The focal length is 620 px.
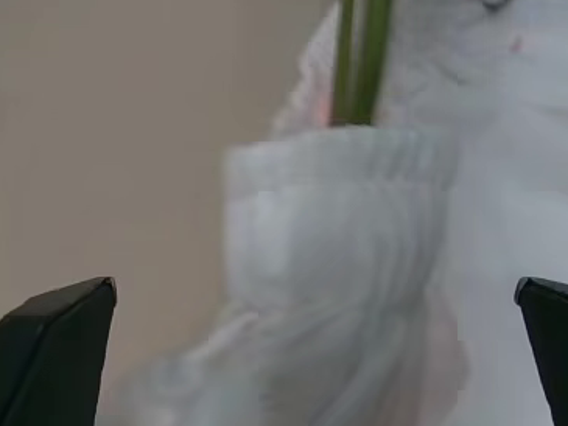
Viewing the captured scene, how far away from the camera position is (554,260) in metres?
0.219

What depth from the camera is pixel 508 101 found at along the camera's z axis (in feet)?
0.807

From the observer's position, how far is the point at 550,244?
221 millimetres

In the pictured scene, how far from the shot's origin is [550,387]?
9.6 cm

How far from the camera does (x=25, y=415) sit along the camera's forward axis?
0.206 feet

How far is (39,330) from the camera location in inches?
2.83

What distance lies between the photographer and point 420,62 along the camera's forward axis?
0.258m

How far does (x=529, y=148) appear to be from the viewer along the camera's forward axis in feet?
0.778

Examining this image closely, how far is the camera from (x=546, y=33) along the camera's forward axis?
25.1 cm

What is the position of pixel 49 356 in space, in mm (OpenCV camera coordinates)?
(-28, 17, 70)
